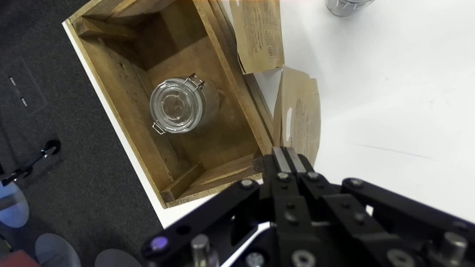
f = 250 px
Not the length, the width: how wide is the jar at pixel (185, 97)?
0.128 meters
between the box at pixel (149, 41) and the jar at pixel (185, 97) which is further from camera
the box
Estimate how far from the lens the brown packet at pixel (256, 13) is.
0.360 meters
